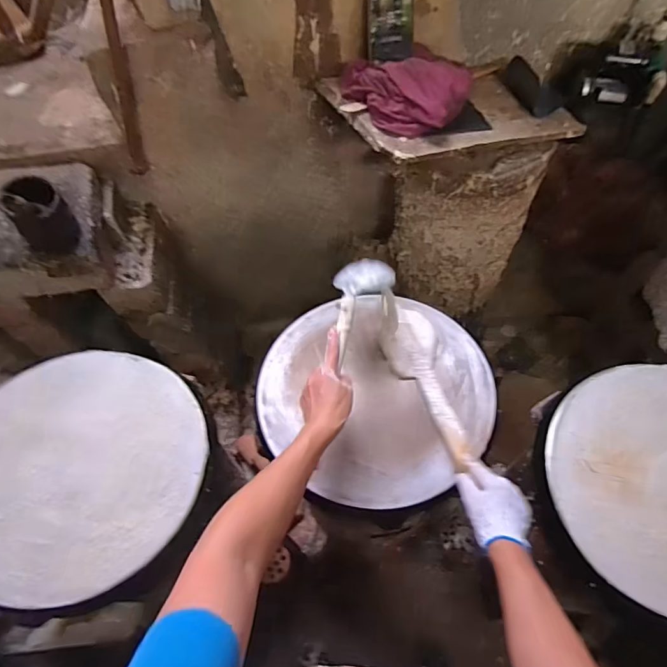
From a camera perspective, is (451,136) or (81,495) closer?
(81,495)

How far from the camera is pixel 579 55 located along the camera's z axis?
63.15 inches

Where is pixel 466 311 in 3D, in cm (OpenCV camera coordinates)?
(34.9, -4.7, 113.5)

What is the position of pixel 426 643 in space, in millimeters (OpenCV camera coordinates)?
(274, 903, 1165)

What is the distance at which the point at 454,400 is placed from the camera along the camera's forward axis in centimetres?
72.7

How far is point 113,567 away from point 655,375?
35.20 inches

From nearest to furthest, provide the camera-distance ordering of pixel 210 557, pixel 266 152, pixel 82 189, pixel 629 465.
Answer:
pixel 210 557, pixel 629 465, pixel 82 189, pixel 266 152

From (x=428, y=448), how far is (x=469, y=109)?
2.024 feet

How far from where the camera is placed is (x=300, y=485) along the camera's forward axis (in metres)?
0.498

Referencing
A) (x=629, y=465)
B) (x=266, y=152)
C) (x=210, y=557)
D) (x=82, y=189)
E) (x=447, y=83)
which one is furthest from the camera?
(x=266, y=152)

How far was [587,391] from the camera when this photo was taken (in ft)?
2.308

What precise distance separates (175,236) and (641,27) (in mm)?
1722

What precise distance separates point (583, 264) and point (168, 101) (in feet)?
4.557

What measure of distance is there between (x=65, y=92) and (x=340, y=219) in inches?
26.90

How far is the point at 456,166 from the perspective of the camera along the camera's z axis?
0.810 metres

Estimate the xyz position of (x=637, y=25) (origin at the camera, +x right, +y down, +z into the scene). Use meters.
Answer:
(1.069, -1.050, 1.613)

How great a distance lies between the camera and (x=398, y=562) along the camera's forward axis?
1278mm

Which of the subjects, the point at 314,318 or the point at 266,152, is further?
the point at 266,152

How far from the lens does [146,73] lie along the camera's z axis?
933 millimetres

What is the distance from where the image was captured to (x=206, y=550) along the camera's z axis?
0.391 meters

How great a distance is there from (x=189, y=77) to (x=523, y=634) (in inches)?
41.75

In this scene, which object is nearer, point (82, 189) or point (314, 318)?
point (314, 318)

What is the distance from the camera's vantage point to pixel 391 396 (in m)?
0.737
